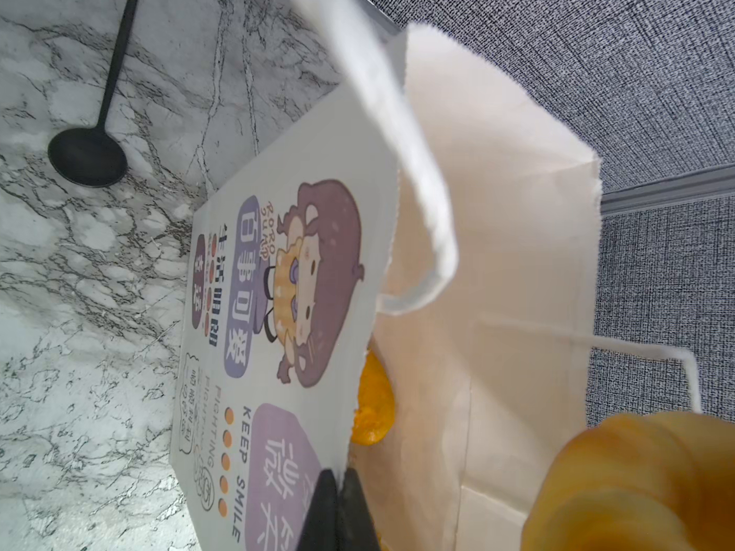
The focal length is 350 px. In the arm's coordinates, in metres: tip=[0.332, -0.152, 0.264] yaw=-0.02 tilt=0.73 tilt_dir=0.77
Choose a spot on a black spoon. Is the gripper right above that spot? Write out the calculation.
Black spoon: at (89, 155)
Spot straight below the gripper: (264, 438)
Gap right in the image: about -0.062 m
Gap up in the image: about 0.153 m
Image right, in the arm's axes = (cos(yaw), sin(yaw)) = (cos(-0.02), sin(-0.02)) = (1.000, -0.020)
Image up, in the arm's axes = (-sin(yaw), cos(yaw)) = (0.020, 1.000)
Move = gap right * image right + gap up * image up = -0.062 * (1.000, -0.020) + 0.153 * (0.020, 1.000) = (-0.059, 0.154) m
New position = tip + move = (0.332, -0.152) + (-0.059, 0.154) = (0.273, 0.002) m
Length of the move = sqrt((-0.059)^2 + 0.154^2) = 0.165 m
Lined up (within 0.02 m)? 0.165 >= 0.02, so no
